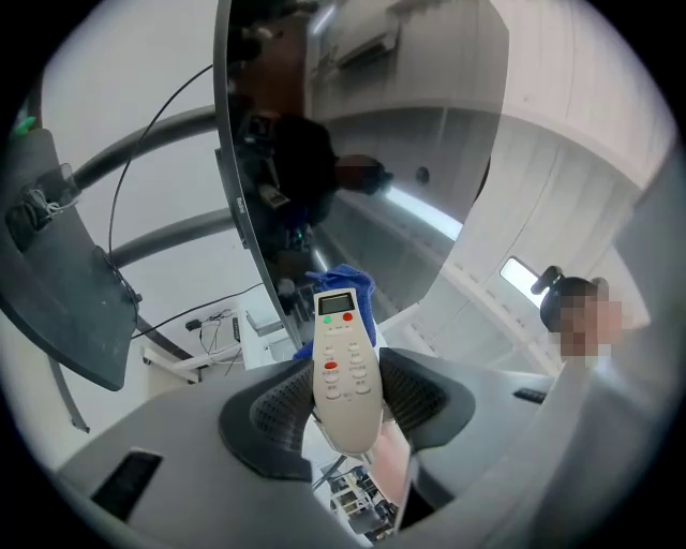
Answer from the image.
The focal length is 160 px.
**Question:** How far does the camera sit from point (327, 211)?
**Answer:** 9.3 inches

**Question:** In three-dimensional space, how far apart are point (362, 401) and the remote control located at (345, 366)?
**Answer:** 1.0 inches

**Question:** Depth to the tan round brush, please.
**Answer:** Not in this picture

